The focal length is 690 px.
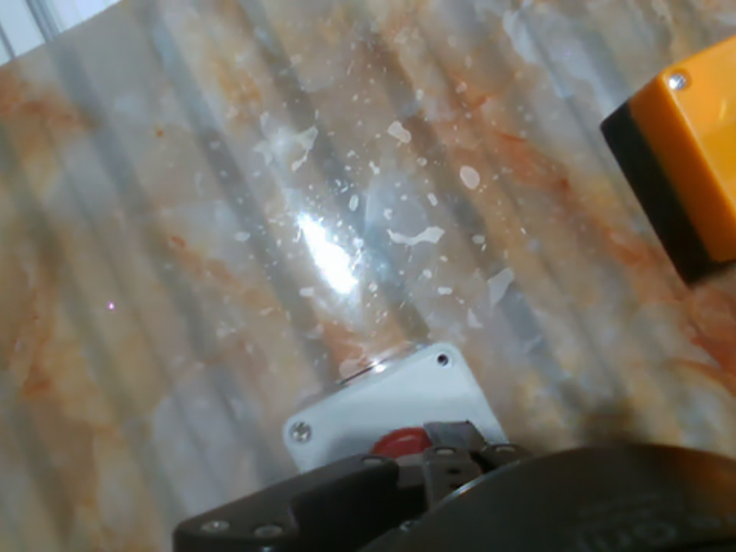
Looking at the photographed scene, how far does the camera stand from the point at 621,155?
328 millimetres

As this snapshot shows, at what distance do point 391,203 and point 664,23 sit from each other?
15.5 centimetres

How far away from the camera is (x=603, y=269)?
32.6cm

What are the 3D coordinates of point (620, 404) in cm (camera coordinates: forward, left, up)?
(32.0, -11.4, -5.8)

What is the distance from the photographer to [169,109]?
327 mm

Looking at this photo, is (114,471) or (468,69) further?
(468,69)

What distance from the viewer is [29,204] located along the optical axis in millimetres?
321

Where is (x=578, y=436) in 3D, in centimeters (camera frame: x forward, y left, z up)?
(31.8, -9.5, -7.2)

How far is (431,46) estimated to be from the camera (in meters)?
0.333

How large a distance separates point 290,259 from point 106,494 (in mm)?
135

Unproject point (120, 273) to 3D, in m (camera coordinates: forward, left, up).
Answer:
(0.319, 0.116, 0.001)

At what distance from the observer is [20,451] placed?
309 millimetres

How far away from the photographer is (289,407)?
315 mm

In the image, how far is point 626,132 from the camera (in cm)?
32.0

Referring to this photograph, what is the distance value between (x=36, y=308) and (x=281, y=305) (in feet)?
0.374

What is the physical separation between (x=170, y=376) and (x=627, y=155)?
233 mm

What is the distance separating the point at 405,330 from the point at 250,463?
93 millimetres

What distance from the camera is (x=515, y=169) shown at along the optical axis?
12.95 inches

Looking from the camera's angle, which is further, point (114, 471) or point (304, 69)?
point (304, 69)

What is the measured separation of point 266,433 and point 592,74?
227 millimetres
